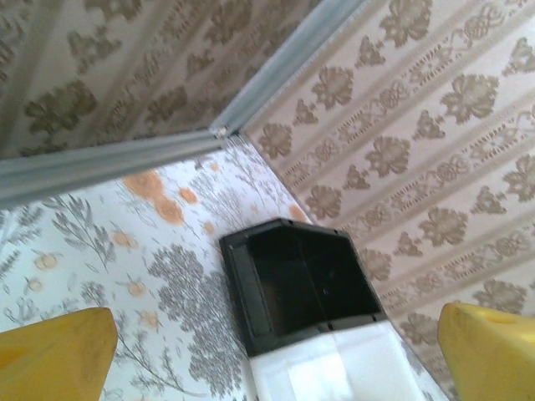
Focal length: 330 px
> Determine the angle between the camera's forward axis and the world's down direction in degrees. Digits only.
59
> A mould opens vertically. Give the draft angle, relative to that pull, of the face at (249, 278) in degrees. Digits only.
36
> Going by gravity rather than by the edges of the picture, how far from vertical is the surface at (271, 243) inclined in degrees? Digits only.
0
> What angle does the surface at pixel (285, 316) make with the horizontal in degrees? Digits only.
1
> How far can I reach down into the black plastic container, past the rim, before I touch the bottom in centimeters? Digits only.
8
